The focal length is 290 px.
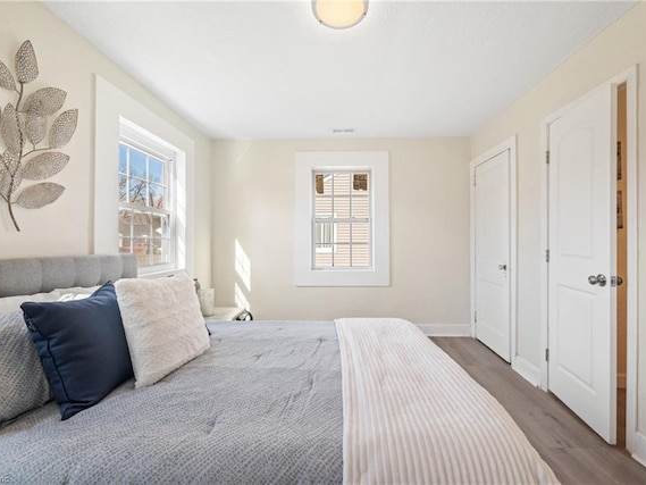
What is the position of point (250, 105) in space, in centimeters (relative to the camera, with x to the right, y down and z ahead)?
(-63, -121, 261)

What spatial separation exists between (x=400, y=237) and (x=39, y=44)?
10.4 ft

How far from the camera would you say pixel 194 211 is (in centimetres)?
314

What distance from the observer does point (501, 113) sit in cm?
275

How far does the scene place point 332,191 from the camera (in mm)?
3636

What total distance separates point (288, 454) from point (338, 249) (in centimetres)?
294

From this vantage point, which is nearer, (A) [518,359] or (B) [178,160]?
(A) [518,359]

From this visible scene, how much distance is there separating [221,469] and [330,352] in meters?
0.77

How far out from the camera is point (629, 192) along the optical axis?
1.49m

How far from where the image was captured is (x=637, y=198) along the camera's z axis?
1.46m

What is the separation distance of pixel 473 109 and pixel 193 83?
242 centimetres

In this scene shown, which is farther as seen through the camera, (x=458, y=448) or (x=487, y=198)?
(x=487, y=198)

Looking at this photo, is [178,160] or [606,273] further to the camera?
[178,160]

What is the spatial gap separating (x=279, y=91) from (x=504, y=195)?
222 centimetres

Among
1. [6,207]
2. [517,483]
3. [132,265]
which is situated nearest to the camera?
[517,483]

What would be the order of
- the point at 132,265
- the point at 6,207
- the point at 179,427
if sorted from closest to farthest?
the point at 179,427 → the point at 6,207 → the point at 132,265

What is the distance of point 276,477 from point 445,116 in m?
3.06

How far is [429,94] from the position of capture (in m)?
2.40

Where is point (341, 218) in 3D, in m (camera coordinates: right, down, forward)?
(0.23, -0.30, 3.63)

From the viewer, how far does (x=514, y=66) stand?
200 centimetres

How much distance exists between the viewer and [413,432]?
0.79m

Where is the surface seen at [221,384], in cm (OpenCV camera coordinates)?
(-38, 53, 112)

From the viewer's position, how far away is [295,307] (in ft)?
11.5
